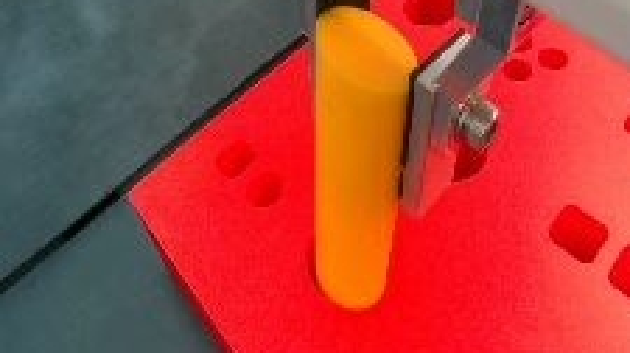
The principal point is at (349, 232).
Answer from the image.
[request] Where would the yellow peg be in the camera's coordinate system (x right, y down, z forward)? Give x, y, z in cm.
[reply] [0.4, -3.3, 11.5]
